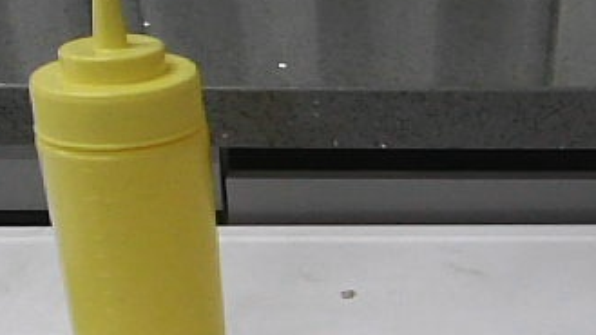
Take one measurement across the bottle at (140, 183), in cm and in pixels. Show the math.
Physical size ≈ 6.0 cm
Endpoints: (48, 198), (211, 173)
Size in pixels = √((211 - 48)² + (198 - 173)²) = 165 px
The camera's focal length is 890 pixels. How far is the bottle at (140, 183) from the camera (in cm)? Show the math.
Depth = focal length · physical size / size in pixels = 890 · 6.0 / 165 = 32.4 cm
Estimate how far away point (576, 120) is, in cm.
55.2
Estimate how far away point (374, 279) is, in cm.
52.8
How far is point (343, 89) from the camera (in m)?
0.547
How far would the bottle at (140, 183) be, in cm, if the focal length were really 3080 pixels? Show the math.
Depth = focal length · physical size / size in pixels = 3080 · 6.0 / 165 = 112.0 cm
